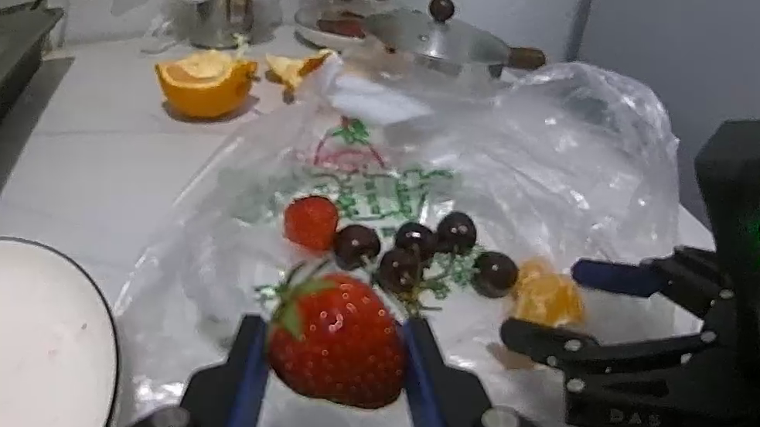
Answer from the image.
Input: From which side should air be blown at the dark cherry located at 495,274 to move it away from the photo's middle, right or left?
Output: Left.
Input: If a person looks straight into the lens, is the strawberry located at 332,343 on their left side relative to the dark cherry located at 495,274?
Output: No.
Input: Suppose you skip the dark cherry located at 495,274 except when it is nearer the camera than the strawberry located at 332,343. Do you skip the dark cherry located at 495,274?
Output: Yes.
